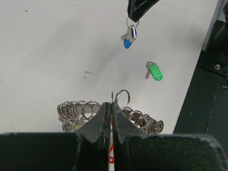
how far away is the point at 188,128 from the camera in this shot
0.328 m

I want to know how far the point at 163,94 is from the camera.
0.364 m

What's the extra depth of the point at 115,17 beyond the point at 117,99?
0.130 m

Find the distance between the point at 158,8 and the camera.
0.508 m

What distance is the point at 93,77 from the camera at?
0.379 m

